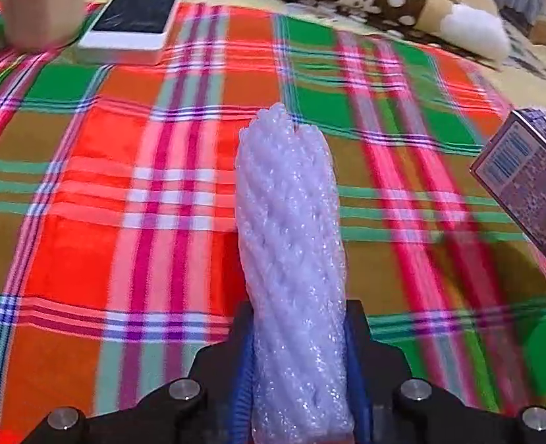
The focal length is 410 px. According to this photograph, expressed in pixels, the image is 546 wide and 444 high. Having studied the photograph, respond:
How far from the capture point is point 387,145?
26.5 cm

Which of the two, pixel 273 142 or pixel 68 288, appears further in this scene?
pixel 68 288

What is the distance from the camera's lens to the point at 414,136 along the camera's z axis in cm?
27.7

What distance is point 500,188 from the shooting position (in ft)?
0.527

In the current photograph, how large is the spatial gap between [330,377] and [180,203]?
128 millimetres

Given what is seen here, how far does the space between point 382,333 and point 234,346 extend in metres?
0.100

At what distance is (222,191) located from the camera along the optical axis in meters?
0.207

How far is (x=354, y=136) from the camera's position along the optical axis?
26.4 centimetres

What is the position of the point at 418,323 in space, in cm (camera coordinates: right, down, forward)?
(6.8, 4.9, 18.0)

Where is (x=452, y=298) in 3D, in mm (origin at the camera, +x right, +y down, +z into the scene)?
(92, 40, 192)

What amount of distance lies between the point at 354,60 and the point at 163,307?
261 millimetres

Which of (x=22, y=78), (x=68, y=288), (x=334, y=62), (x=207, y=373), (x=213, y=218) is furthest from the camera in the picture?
(x=334, y=62)

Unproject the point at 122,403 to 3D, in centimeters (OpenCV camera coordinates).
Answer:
(-5.6, 6.7, 13.3)

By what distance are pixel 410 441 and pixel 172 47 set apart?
1.040ft

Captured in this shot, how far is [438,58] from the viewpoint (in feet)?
1.232

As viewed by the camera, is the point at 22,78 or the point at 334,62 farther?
the point at 334,62

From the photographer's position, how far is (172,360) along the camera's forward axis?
5.81 inches

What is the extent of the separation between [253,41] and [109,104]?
140 millimetres

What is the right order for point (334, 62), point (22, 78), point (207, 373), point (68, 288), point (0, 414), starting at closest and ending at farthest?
point (207, 373) → point (0, 414) → point (68, 288) → point (22, 78) → point (334, 62)

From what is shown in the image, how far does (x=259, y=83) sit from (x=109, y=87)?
10.4 centimetres

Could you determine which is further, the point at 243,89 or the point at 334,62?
the point at 334,62

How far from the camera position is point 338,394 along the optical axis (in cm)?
9.1

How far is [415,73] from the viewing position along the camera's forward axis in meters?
0.332
